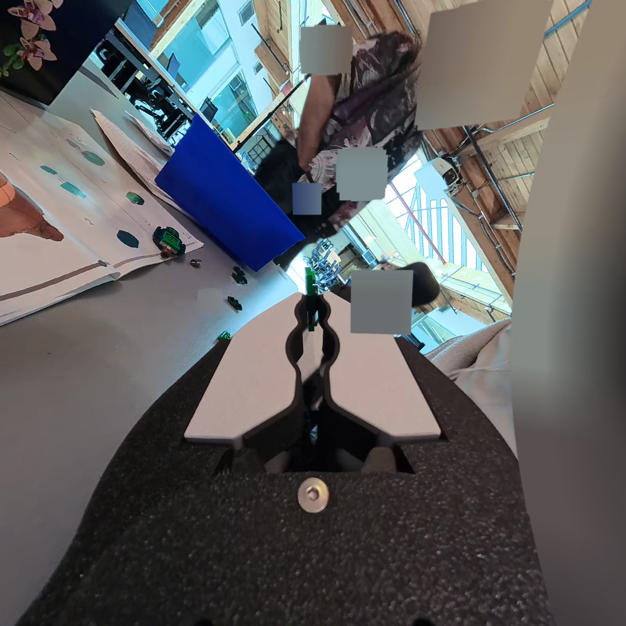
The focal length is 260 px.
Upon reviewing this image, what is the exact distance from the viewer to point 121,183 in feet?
0.920

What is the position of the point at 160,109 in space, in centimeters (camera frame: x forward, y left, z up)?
(306.8, 178.4, 238.2)

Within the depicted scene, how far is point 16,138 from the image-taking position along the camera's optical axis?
18.4 cm

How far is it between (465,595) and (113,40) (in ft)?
9.530

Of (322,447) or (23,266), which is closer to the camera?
(23,266)

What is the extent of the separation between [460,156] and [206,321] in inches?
176.51

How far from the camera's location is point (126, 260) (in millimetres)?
189

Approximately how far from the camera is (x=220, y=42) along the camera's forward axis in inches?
187.82

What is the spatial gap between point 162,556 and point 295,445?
157mm

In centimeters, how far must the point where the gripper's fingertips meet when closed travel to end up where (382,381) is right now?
7.5

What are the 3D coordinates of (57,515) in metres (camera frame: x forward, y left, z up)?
(0.082, 0.079, -0.063)

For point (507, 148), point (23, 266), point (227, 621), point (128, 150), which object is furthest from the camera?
point (507, 148)

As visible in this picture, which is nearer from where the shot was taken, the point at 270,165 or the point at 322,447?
the point at 322,447

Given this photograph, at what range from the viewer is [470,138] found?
310.1 centimetres

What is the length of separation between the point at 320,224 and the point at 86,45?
2.224 ft

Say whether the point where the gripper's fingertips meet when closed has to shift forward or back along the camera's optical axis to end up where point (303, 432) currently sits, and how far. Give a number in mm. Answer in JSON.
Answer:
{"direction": "forward", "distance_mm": 45}

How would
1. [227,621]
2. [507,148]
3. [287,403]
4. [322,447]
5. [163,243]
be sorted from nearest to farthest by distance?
1. [227,621]
2. [287,403]
3. [322,447]
4. [163,243]
5. [507,148]

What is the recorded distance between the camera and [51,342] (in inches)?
4.50

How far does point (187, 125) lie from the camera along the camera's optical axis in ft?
11.817

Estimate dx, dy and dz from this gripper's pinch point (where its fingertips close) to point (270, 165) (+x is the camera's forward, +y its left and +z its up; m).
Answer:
(0.741, 0.145, 0.487)

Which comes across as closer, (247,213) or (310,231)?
(247,213)

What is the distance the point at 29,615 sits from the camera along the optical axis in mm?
41

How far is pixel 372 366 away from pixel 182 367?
0.136 m

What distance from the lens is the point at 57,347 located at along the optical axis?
4.53 inches

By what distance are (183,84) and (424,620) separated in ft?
21.401

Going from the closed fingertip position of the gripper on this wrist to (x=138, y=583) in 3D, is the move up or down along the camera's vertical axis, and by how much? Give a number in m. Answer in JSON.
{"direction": "down", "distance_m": 0.050}

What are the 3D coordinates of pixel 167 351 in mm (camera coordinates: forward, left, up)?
(168, 93, -25)
